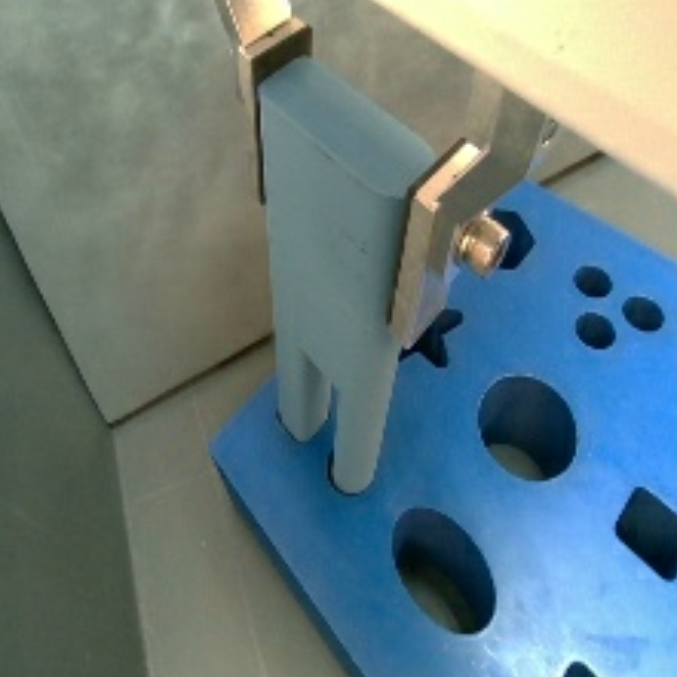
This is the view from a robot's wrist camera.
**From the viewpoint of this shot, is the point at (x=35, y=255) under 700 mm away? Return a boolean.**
True

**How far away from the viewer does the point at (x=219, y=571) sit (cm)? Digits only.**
25.7

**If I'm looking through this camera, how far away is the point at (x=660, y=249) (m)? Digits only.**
0.340

